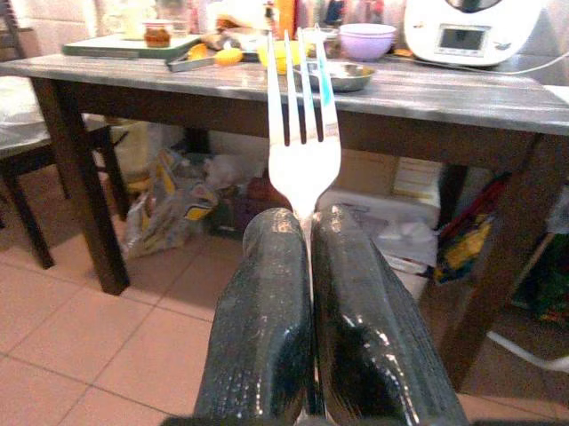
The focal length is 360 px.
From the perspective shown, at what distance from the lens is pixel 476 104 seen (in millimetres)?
602

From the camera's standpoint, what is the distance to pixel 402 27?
1.078m

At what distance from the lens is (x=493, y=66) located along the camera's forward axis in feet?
2.825

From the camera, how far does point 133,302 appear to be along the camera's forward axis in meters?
1.137

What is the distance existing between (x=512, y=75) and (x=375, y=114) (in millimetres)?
476

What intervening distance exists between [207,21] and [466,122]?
100.3 centimetres

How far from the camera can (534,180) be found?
0.597 meters

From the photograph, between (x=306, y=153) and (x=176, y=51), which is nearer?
(x=306, y=153)

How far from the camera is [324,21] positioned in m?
1.147

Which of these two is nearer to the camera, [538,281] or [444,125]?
[444,125]

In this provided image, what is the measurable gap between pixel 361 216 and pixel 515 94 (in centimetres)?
54.0

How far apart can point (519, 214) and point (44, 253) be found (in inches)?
53.76

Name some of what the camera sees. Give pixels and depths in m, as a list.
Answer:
- fork [305,168]: 0.116 m

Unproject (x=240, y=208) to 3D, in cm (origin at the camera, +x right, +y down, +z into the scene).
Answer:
(-16.7, 0.4, 137.0)

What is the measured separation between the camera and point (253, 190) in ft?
4.390

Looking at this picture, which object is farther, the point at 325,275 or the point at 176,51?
the point at 176,51

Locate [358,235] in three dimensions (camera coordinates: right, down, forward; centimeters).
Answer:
(1.6, 0.6, 7.8)

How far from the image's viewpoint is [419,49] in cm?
89.4
